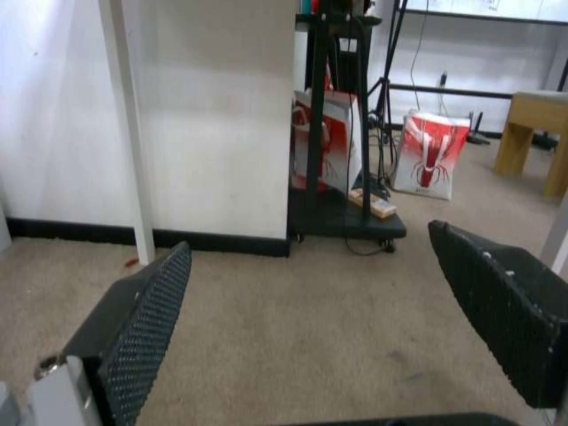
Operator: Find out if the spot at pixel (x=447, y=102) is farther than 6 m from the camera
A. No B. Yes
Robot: A. No
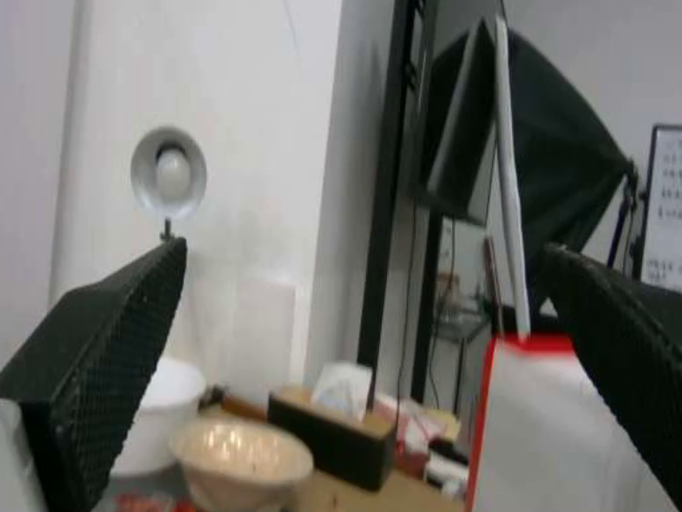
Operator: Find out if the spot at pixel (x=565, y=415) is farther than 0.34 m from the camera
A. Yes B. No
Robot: B. No
